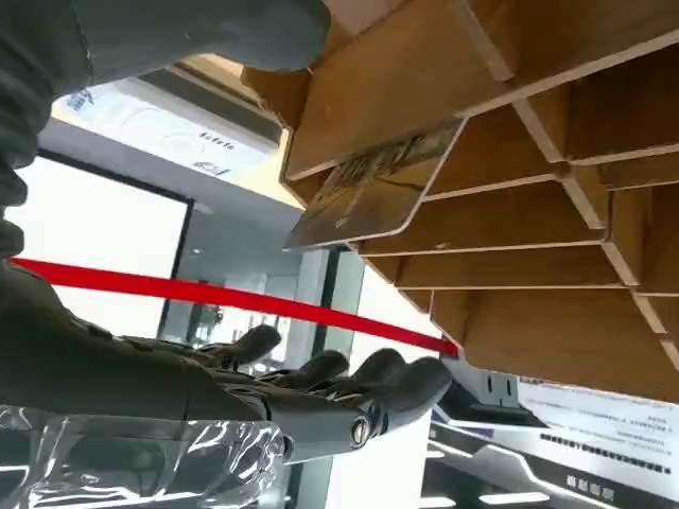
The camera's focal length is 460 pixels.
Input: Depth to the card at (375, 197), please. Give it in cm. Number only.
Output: 12.4
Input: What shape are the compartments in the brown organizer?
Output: They are boxy, four-sided compartments separated by straight dividers.
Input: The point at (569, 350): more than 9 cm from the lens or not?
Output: yes
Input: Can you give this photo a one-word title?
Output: Reaching
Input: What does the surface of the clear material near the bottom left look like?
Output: It looks shiny and wrinkled, with bright reflections along its creases.
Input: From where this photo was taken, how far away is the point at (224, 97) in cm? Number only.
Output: 28.4
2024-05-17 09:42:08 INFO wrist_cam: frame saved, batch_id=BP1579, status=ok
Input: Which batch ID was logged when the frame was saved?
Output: The logged batch ID was BP1579.
